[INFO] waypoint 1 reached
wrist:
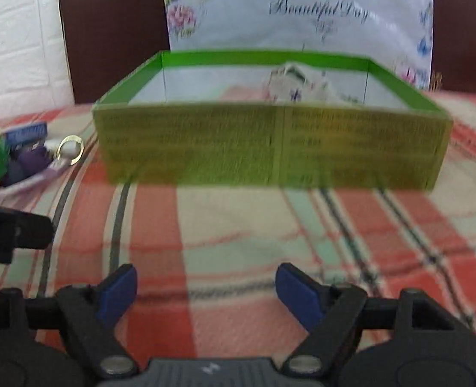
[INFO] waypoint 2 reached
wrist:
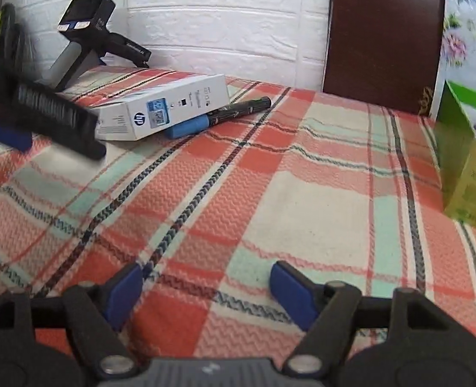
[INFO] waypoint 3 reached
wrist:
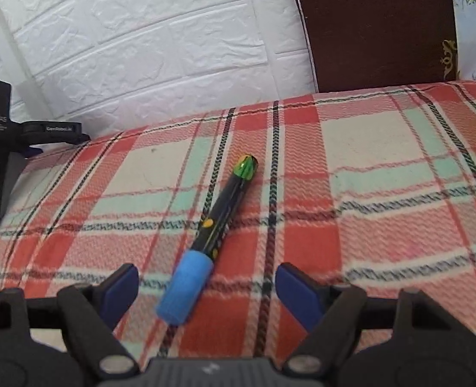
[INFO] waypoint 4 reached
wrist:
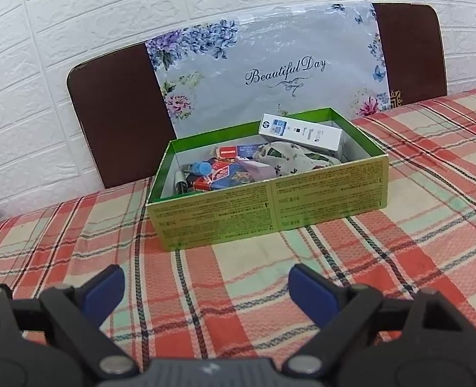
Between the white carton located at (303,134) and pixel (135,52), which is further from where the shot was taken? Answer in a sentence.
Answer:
Pixel (135,52) lies farther out.
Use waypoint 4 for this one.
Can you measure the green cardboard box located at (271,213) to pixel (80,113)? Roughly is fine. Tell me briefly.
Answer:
Best guess: 41cm.
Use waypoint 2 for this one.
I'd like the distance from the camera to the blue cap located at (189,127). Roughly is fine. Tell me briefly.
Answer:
Roughly 27cm.
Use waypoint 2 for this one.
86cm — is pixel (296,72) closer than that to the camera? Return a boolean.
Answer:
true
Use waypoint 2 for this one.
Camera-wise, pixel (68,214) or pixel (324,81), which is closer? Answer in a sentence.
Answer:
Pixel (68,214) is the nearer one.
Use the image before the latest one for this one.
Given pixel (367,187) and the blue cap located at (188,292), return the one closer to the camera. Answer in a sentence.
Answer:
The blue cap located at (188,292) sits closer.
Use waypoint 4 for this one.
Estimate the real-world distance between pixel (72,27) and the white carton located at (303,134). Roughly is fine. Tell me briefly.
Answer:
roughly 45cm
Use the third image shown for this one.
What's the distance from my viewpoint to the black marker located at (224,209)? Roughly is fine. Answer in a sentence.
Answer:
It's roughly 19cm from the lens.
